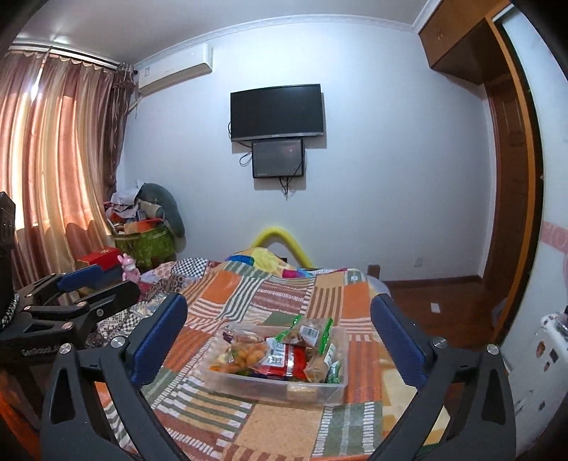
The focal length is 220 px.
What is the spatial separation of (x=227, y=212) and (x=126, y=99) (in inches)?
68.77

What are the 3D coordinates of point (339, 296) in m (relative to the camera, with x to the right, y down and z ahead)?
(0.224, 0.220, 0.756)

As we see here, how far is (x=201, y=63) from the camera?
4.461ft

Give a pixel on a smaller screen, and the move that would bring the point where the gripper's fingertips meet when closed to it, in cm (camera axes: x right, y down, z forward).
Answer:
(278,158), offset (0.6, -60.6, 142.2)

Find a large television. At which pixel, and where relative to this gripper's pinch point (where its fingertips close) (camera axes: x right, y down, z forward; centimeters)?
(277,111), offset (-0.5, -96.6, 133.0)

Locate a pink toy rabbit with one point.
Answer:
[128,268]

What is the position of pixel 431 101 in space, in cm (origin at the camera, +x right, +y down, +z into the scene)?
(129.3, -113.3, 123.8)

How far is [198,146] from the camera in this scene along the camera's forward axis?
1.701 meters

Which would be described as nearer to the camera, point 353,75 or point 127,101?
point 353,75

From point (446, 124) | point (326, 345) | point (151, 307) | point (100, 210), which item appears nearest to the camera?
point (326, 345)

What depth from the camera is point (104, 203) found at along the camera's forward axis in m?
1.607

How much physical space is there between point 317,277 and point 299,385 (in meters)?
0.637

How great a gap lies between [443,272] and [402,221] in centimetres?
71.9

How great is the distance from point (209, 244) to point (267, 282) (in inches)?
46.67

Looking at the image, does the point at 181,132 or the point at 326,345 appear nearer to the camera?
the point at 326,345

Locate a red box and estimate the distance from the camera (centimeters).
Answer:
[99, 257], 92.8 centimeters

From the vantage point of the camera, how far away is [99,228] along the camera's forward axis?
4.843ft

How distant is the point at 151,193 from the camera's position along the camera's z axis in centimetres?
171.7

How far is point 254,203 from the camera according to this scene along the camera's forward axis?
175.2cm

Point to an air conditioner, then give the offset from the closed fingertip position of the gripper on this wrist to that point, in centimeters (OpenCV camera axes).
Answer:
(174, 72), offset (-93.7, -151.4, 128.3)

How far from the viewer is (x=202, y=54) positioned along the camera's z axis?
1.329 m

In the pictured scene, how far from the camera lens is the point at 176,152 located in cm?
174.9

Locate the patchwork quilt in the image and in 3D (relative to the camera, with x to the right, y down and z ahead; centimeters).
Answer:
(284, 418), at (1.1, 30.0, 26.8)
